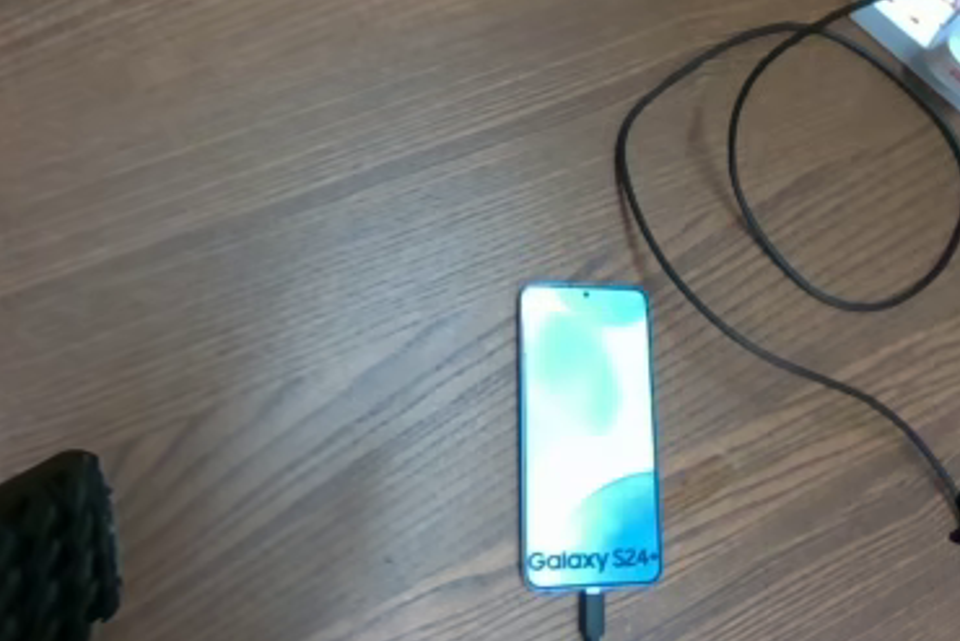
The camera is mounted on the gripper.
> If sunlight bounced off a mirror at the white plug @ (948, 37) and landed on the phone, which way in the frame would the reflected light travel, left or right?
left
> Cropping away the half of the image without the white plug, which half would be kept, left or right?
right
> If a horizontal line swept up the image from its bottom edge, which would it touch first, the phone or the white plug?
the phone
